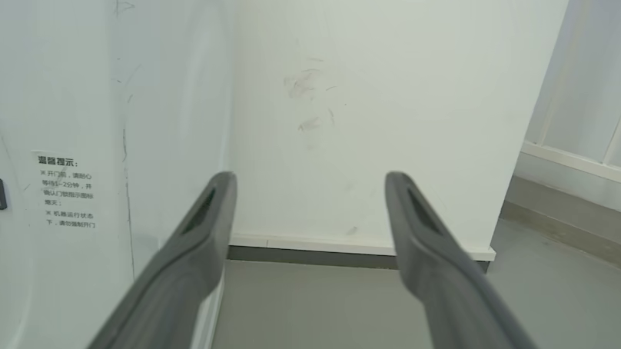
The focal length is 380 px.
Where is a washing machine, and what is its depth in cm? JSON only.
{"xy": [25, 9], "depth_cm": 19.0}
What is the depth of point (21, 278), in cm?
27.1
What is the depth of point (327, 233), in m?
0.984
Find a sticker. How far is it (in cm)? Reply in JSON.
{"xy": [66, 190], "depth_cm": 22.9}
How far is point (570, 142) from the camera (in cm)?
138.4
